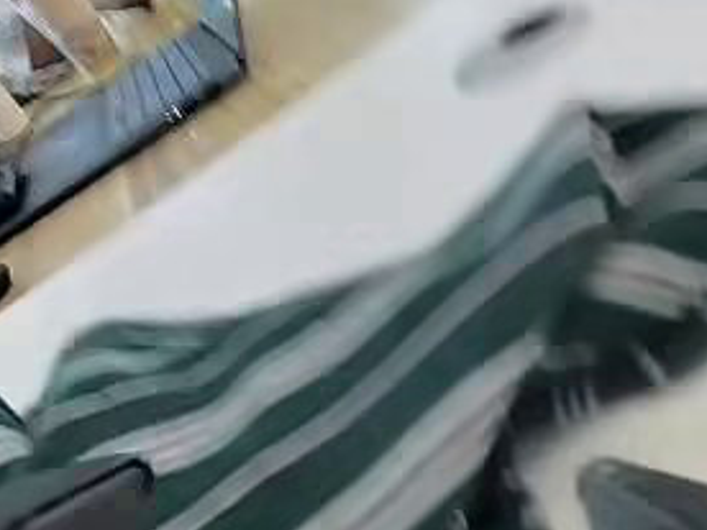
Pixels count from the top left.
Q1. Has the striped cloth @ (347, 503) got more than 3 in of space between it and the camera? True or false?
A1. true

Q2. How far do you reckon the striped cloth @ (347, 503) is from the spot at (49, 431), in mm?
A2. 135 mm

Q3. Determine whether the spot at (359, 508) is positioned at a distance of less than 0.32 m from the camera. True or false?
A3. true

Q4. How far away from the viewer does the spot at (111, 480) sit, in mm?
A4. 88 mm

